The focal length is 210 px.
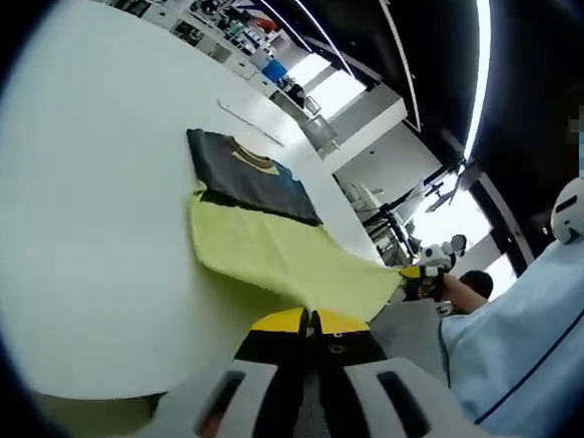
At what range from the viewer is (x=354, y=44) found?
10.944ft

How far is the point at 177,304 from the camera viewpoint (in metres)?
0.161

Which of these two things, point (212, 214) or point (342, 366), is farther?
point (212, 214)

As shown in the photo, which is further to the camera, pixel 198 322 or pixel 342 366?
pixel 198 322

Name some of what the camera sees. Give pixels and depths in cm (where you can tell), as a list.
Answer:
- big white desk [97,236]
- garment [252,175]: 39.5 cm
- yellow-green sheet [277,251]: 29.1 cm

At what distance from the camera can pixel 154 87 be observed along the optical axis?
313 mm

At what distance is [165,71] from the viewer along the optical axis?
386mm

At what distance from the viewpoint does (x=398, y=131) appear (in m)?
4.513

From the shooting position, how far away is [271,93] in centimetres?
234.1

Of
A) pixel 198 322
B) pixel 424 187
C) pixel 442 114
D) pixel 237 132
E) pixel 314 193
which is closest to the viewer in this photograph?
pixel 198 322

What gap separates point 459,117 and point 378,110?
175.8 cm

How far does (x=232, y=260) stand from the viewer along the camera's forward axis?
22.3 centimetres

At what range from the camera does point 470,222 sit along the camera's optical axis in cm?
329.4

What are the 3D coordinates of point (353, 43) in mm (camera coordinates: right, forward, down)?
(1256, 3326, -3899)

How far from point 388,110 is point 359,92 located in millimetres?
1545

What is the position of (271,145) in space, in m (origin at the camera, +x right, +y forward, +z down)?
(-0.065, 0.639, -0.230)

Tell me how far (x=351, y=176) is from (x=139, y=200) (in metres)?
5.212

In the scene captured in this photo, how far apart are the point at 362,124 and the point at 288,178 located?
411.9 centimetres
